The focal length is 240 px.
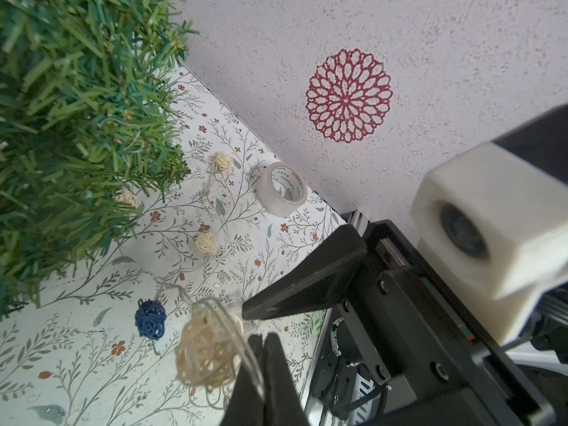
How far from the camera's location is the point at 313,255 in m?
0.134

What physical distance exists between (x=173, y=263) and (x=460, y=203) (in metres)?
0.336

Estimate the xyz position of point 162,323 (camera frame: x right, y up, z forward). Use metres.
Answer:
(-0.152, -0.130, 0.291)

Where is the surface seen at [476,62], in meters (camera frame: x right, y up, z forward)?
(0.305, 0.224, 0.396)

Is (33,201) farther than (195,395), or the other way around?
(195,395)

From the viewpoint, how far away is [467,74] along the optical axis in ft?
1.339

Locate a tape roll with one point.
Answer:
(282, 189)

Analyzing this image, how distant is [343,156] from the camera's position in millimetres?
570

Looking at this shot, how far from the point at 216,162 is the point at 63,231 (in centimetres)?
32.7

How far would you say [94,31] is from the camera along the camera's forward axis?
0.106m

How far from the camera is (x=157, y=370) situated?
271 millimetres

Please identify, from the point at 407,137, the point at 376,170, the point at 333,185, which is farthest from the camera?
the point at 333,185

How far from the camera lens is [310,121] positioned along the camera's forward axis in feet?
1.826

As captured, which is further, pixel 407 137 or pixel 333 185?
pixel 333 185

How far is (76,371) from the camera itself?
233 mm

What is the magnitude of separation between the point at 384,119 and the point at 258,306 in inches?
18.86

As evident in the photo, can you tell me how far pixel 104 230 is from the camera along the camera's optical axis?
138mm

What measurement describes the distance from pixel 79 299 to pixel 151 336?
0.294ft
